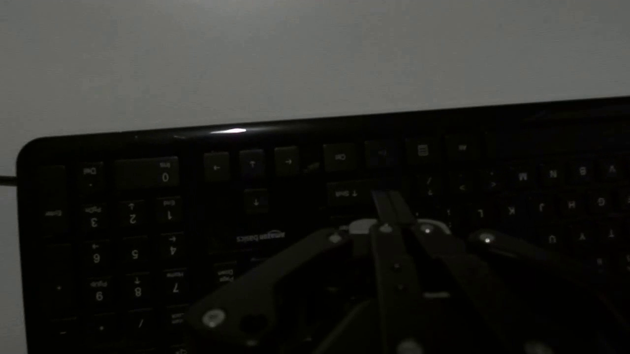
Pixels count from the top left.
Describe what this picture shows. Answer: A dark robotic gripper reaches over a black computer keyboard that appears upside down on a plain grey surface in dim light.
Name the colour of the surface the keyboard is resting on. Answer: The surface is grey.
distance camera the keyboard at [133, 236]
Report lengths in m. Just the number. Answer: 0.190
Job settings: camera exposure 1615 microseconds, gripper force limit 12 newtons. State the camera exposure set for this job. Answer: 1615 microseconds
If you measured from the camera, would pixel [157, 138] or pixel [601, 20] be closer? Answer: pixel [157, 138]
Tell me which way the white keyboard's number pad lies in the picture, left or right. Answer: Left, but the keyboard is black.
